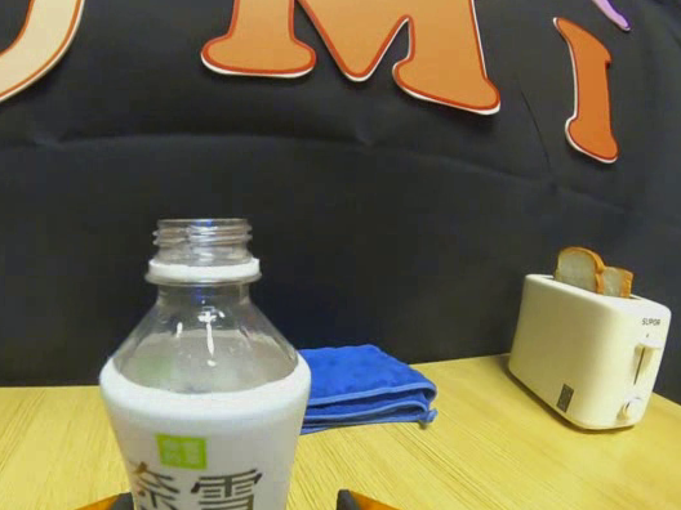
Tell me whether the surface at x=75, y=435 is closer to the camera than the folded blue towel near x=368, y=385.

yes

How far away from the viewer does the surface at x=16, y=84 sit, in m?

0.311 m.

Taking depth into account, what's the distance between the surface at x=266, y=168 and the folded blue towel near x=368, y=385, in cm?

That's roughly 27.4 cm.

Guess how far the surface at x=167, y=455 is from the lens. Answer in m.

0.079 m, roughly.

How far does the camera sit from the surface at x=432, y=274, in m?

Roughly 0.518 m from the viewpoint.

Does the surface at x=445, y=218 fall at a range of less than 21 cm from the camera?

no

